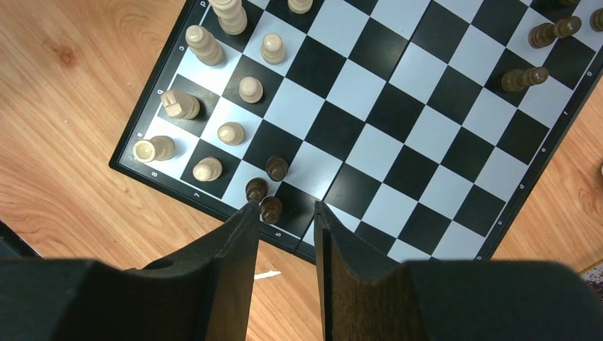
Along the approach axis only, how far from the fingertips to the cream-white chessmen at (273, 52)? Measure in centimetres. around 8.9 cm
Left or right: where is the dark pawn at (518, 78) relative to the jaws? right
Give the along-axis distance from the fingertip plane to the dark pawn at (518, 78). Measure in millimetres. around 98 mm
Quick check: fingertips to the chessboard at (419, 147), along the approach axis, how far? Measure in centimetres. around 7.2 cm
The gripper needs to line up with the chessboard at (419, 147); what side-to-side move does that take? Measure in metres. 0.093 m to the right
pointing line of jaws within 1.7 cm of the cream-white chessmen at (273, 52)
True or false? false
